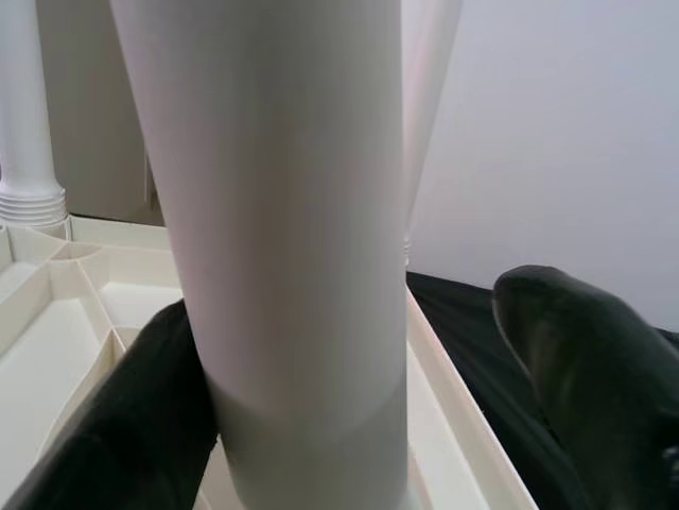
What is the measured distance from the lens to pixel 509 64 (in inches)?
14.27

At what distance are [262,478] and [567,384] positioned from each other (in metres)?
0.052

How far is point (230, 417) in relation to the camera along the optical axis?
6.8 cm

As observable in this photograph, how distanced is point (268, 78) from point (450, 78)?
351 millimetres

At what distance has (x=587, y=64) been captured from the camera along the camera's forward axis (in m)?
0.360

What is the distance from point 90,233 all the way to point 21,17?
0.503 feet

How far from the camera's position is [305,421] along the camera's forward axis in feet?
0.212

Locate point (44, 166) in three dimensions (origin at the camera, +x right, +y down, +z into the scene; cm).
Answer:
(-22.6, -6.6, 32.7)

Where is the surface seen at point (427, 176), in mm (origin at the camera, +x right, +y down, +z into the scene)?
(81, -68, 390)

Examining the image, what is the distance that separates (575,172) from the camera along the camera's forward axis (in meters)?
0.384

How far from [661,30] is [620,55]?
0.109ft

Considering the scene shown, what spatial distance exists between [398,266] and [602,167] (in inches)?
15.64

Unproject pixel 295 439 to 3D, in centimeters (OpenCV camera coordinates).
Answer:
(-0.7, 2.9, 6.6)

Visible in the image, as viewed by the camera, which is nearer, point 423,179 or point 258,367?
point 258,367

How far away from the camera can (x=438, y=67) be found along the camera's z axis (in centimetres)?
36.0

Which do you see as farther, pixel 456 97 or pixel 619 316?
pixel 456 97

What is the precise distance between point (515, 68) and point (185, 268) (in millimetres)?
383

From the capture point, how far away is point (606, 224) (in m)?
0.394

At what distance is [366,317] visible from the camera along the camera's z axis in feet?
0.201

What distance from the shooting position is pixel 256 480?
71 mm

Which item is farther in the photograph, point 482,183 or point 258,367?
point 482,183
